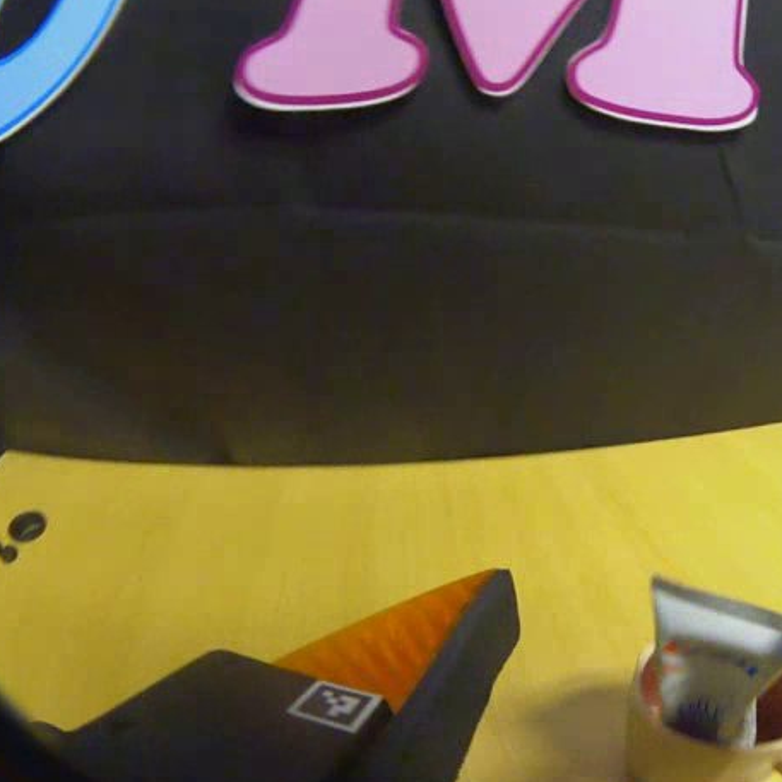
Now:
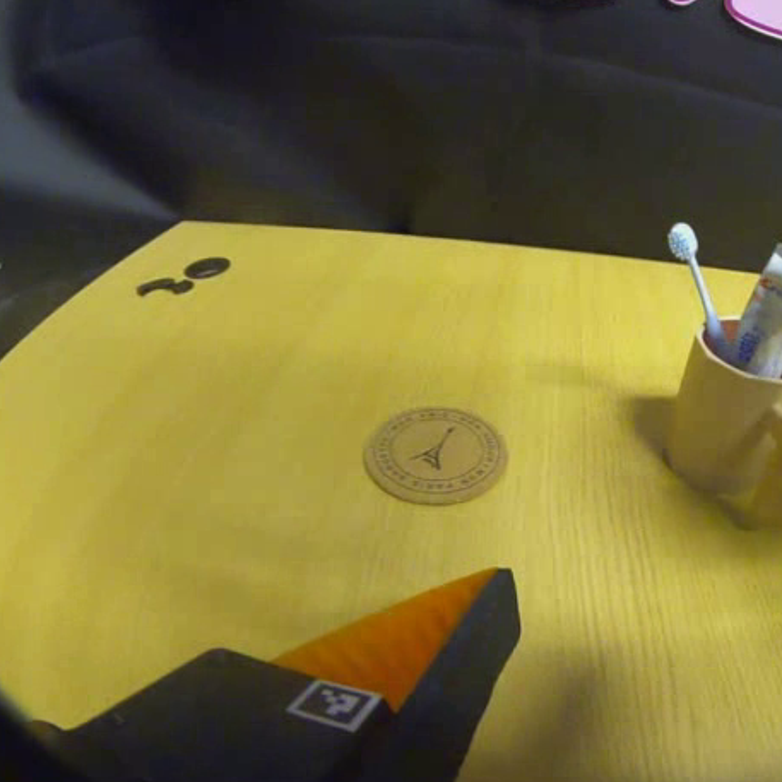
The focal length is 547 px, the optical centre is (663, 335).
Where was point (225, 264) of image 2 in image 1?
[42, 521]
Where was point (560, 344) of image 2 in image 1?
hidden
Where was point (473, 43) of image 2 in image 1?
[219, 204]
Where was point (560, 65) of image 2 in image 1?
[340, 218]
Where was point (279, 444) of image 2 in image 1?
out of view
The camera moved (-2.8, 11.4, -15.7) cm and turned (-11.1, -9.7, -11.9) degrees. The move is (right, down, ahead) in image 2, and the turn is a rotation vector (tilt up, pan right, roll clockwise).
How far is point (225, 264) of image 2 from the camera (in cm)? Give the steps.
Same point in image 1: (42, 521)
Lens distortion: too large to triangulate
Depth ≈ 43.2 cm
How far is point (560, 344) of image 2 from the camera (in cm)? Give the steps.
Same point in image 1: hidden, so can't triangulate
Depth ≈ 44.8 cm
